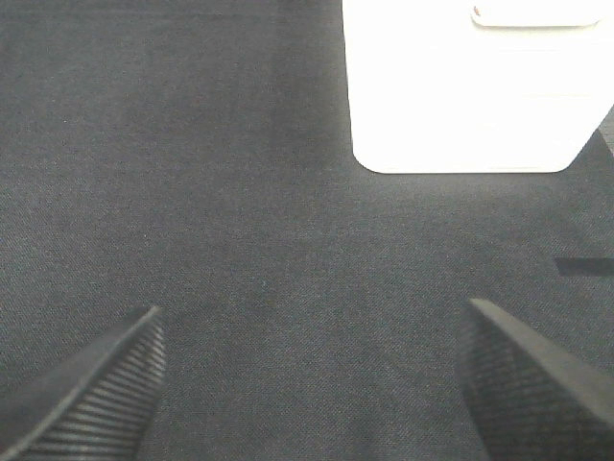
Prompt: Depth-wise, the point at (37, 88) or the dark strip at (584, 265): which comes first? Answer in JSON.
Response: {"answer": "dark strip at (584, 265)"}

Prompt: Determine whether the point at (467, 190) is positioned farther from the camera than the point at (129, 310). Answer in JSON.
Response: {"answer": true}

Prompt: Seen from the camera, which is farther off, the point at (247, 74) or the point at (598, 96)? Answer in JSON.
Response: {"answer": "point at (247, 74)"}

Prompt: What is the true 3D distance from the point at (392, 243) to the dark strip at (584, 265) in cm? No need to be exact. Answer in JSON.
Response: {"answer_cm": 16}

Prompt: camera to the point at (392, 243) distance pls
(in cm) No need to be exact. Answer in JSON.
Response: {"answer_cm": 43}

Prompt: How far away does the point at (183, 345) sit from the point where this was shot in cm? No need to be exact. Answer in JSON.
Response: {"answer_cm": 37}

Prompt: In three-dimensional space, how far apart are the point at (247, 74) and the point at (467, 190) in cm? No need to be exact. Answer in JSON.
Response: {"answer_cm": 30}

